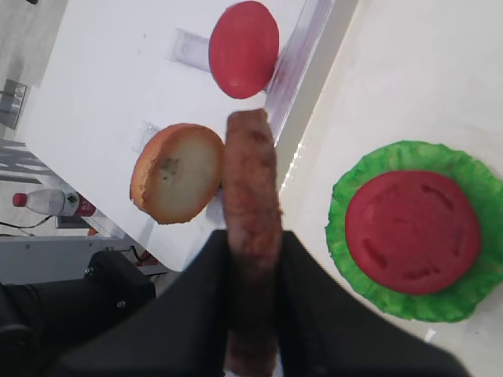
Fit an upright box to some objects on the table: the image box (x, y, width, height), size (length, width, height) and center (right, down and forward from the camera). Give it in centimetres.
- bread bun: [130, 123, 94, 101]; [9.0, 1.6, 10.2]; [-5.7, -1.2, 35.0] cm

